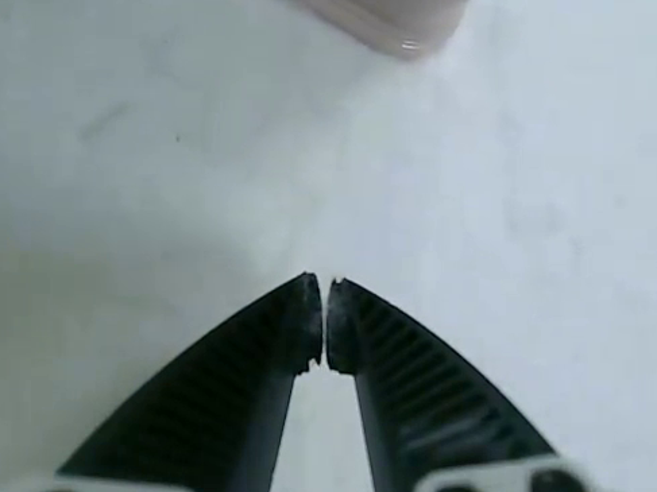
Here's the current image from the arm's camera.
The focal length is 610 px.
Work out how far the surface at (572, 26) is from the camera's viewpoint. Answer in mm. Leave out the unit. 198
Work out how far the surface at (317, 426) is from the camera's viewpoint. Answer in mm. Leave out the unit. 156
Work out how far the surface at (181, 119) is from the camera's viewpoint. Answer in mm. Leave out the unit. 160
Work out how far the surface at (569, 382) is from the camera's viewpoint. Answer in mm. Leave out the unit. 176
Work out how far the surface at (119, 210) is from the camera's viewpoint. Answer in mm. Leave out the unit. 152
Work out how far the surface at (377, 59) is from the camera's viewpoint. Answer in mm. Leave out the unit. 177
